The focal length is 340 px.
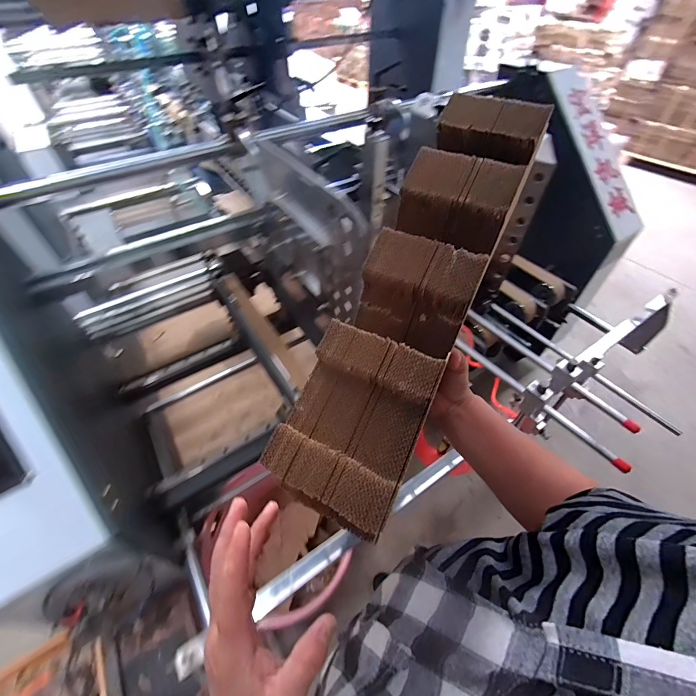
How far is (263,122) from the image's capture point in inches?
49.63

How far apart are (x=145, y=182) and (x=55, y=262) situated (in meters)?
0.92

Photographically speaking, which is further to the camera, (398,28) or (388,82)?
(388,82)

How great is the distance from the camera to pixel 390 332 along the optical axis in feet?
0.95

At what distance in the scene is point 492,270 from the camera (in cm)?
97.5

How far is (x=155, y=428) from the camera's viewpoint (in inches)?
44.71

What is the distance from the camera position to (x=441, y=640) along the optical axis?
232 millimetres

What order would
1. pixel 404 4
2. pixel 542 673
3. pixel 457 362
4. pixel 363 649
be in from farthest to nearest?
pixel 404 4 → pixel 457 362 → pixel 363 649 → pixel 542 673

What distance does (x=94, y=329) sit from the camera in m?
1.26

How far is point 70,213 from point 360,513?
217.5 centimetres

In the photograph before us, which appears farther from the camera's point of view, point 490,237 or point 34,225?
point 34,225

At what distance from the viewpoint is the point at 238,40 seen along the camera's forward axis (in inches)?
48.41

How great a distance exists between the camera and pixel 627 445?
4.638ft

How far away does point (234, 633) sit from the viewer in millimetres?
222

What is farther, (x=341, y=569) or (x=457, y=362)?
(x=341, y=569)

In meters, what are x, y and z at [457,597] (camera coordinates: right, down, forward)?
(0.081, 0.184, 0.248)

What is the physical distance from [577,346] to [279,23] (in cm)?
202.9

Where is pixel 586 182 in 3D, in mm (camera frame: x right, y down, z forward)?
(833, -579, 1175)

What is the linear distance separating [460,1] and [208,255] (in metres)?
1.36

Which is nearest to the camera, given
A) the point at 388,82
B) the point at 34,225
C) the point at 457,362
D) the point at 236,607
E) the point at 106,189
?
the point at 236,607

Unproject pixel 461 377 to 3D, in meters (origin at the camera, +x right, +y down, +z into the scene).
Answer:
(0.136, 0.035, 0.401)

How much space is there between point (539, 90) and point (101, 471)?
170.8cm

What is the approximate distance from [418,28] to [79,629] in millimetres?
2138
